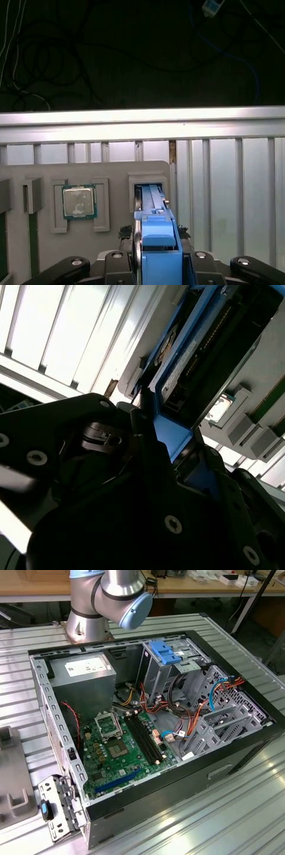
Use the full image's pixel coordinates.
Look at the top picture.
the processor chip at (79, 201) width, estimated (centimeters) = 3.6
the processor chip at (79, 201) distance to camera (centimeters) = 25.6
the grey holder plate at (111, 172) depth from viewpoint (centimeters) = 26.8
